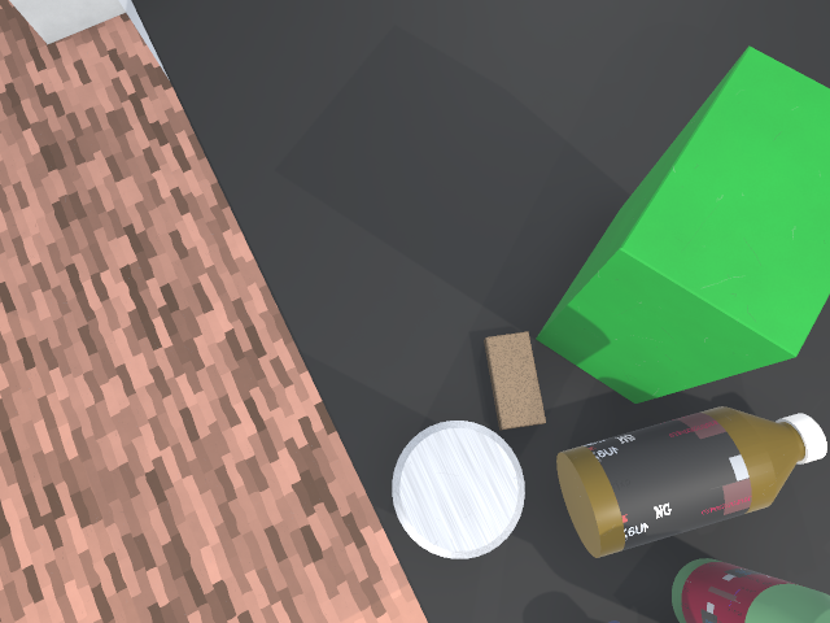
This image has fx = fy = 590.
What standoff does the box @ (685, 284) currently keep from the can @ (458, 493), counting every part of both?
9 cm
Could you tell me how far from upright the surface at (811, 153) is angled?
90 deg
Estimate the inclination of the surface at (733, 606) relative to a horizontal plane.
90 deg
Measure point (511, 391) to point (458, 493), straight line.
13 cm
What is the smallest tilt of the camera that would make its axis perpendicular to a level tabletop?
15 deg
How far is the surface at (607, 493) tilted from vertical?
82 deg
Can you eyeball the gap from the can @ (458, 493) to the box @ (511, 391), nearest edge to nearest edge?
2 cm
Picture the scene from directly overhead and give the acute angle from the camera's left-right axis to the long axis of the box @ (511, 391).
82 deg
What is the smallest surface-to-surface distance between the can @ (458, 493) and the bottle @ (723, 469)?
4 cm
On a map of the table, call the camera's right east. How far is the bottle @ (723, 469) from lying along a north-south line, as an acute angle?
75 deg
